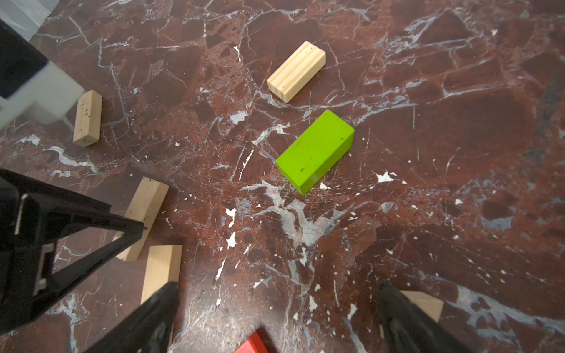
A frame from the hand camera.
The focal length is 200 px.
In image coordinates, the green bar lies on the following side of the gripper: right.
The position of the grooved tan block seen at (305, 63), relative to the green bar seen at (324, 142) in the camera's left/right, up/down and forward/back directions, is 0.008 m to the left, 0.085 m up and 0.047 m forward.
